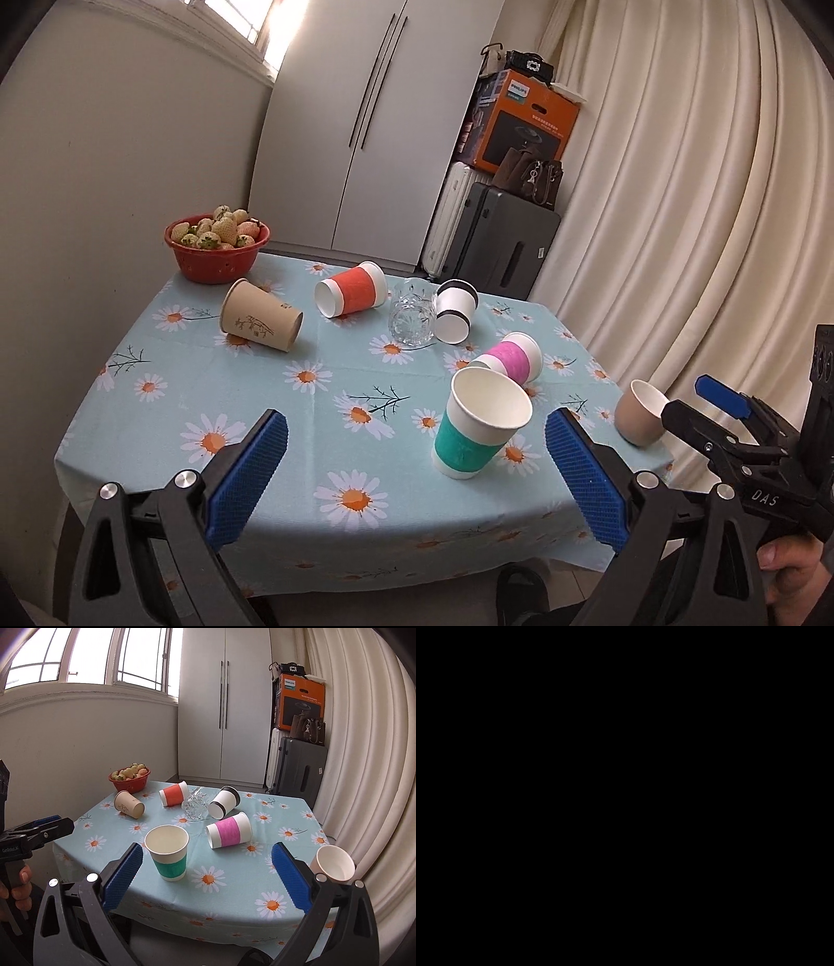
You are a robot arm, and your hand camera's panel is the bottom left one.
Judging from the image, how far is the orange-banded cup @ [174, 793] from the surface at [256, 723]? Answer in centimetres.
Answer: 138.0 centimetres
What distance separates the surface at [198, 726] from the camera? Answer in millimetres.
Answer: 1611 millimetres
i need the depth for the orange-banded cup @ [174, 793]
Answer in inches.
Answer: 20.0 inches
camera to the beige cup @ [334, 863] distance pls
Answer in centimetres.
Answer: 23.6 centimetres
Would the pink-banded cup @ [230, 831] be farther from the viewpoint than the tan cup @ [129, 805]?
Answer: no
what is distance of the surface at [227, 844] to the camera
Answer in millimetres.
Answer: 347 millimetres
